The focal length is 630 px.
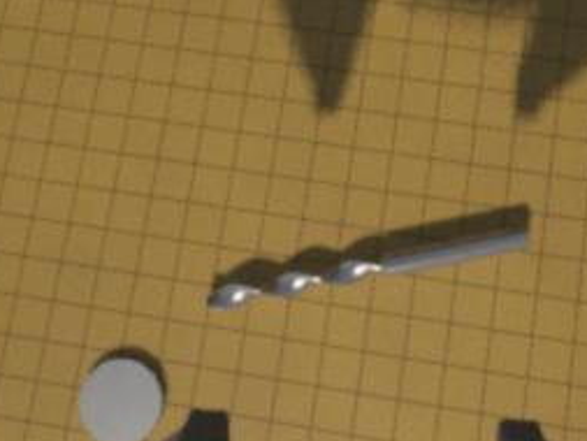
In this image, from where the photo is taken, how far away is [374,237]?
0.137 meters

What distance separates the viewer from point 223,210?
14.1 cm

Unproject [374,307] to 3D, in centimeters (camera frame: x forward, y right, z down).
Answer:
(13.6, 1.8, 1.9)

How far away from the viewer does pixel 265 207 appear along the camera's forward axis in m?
0.140

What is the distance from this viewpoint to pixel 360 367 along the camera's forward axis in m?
0.135

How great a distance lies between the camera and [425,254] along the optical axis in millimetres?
130

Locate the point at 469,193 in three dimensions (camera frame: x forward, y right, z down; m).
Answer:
(0.135, 0.039, -0.006)

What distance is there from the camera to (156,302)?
14.2 centimetres

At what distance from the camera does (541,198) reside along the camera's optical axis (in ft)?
0.435

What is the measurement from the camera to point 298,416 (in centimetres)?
13.6
